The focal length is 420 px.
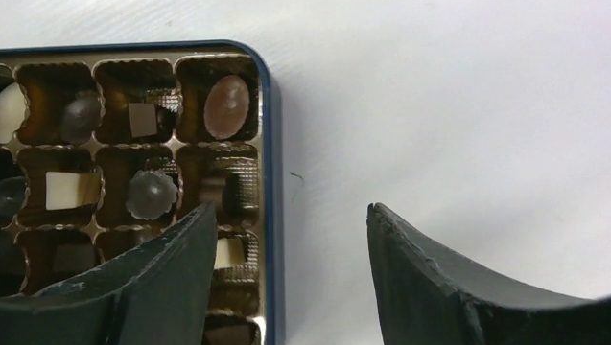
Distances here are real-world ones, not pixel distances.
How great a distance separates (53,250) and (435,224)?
216mm

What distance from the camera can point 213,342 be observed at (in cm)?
22.4

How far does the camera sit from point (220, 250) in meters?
0.21

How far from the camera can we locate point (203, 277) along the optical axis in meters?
0.13

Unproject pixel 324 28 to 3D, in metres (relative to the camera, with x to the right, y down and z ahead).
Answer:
(0.011, -0.086, 0.246)

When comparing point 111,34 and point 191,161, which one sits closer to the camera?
point 191,161

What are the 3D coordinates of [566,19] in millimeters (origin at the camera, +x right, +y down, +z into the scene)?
(150, -88, 238)

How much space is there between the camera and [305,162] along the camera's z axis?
0.812ft

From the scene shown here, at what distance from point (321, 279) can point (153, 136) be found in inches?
5.00

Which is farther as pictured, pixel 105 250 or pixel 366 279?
pixel 366 279

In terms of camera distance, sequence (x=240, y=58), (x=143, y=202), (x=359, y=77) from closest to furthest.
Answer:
(x=240, y=58) < (x=143, y=202) < (x=359, y=77)

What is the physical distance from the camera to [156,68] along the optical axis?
0.21 m

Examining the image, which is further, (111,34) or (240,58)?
(111,34)

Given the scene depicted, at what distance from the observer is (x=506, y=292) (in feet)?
0.23

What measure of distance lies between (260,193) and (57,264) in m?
0.13

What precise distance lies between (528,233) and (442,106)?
3.45 inches

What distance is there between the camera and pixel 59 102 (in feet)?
0.76

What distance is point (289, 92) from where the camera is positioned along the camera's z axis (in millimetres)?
248

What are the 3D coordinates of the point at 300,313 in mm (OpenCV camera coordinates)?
(-3, 84, 248)

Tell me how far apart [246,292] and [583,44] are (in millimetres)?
235

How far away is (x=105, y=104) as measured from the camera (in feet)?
0.69

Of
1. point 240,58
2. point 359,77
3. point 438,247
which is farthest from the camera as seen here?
point 359,77

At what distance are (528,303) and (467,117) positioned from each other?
0.20 meters
